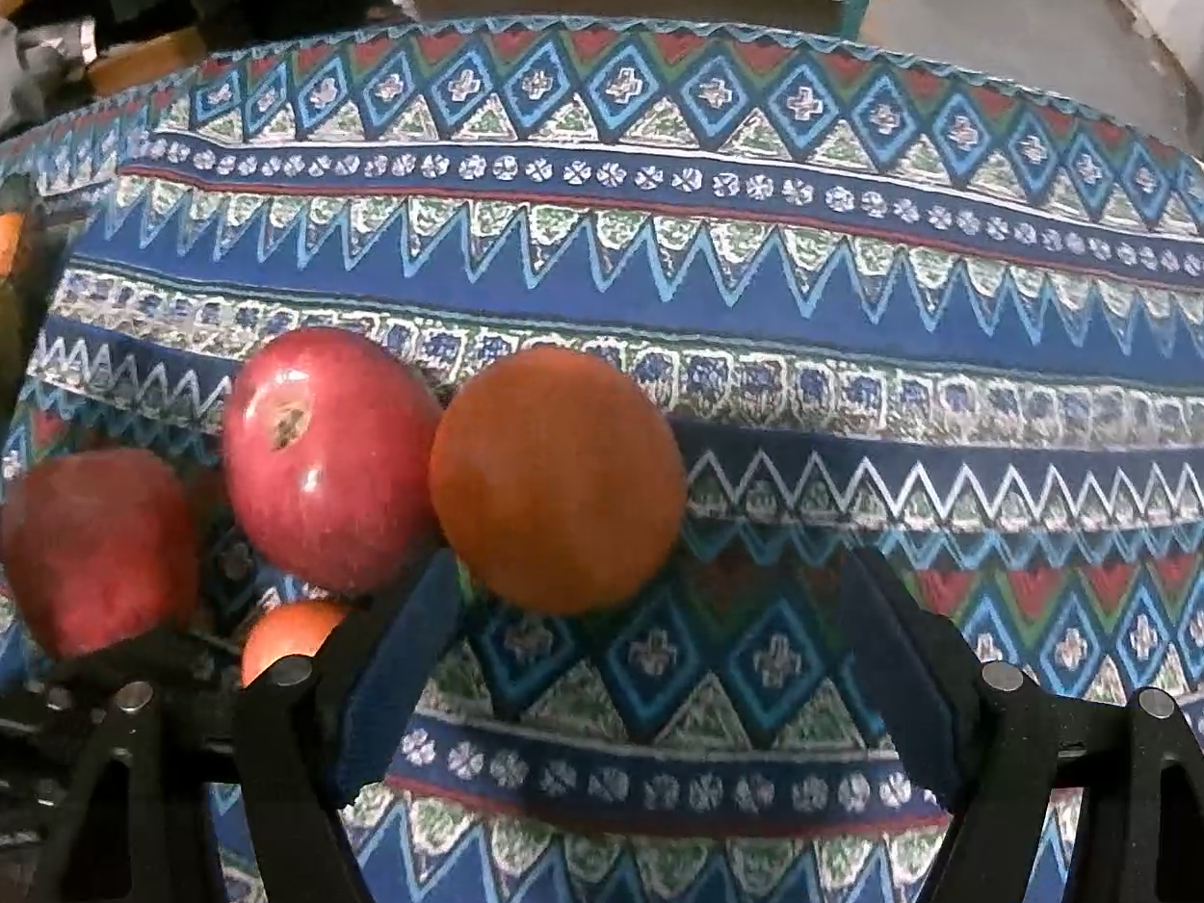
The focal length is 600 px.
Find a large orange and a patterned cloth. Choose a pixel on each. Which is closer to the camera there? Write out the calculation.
Large orange: at (555, 470), depth ~ 12.3 cm
Patterned cloth: at (940, 318), depth ~ 19.8 cm
Compare the depths: 12.3 < 19.8
Closer: large orange
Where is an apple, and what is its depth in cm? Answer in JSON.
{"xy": [330, 423], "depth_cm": 12.7}
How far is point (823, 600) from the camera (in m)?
0.168
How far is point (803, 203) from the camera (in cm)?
21.1
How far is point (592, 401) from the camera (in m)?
0.132
